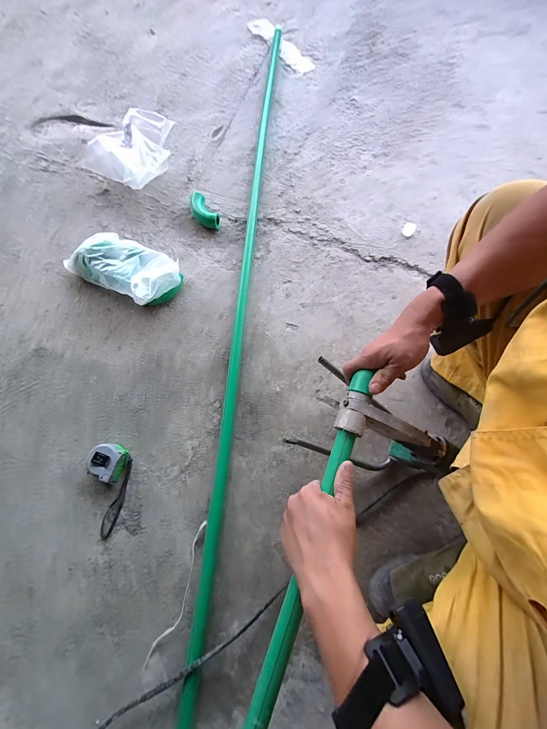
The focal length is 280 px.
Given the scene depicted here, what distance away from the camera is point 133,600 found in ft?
1.620

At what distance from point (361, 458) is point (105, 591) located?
1.740 ft

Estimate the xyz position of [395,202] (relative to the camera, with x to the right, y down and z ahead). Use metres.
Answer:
(0.332, -0.442, 0.752)

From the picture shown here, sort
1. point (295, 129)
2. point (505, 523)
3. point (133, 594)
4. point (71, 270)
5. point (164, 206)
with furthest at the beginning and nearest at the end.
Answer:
point (295, 129), point (164, 206), point (71, 270), point (133, 594), point (505, 523)

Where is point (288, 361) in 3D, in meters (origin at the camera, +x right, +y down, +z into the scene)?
(0.034, -0.008, 0.622)

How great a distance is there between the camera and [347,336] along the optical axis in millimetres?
638

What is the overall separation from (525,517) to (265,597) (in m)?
0.475

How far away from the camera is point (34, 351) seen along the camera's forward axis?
60.4 centimetres

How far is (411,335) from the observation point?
35.5cm

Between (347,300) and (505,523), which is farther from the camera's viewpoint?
(347,300)

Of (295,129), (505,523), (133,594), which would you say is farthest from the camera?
(295,129)

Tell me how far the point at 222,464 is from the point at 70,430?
1.069 ft

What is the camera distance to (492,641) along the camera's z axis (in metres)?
0.266

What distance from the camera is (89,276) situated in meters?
0.625

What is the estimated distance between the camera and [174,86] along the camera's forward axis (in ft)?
2.818

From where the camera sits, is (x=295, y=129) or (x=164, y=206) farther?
(x=295, y=129)

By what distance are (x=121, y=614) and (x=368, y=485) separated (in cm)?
50.5

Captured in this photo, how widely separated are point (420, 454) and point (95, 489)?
602 mm

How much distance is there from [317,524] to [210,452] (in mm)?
314

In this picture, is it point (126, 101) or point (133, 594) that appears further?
point (126, 101)

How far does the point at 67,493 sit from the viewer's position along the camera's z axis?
0.534 meters

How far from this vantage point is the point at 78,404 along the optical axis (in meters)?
0.587

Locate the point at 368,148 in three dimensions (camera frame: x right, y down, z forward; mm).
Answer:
(277, -628, 803)
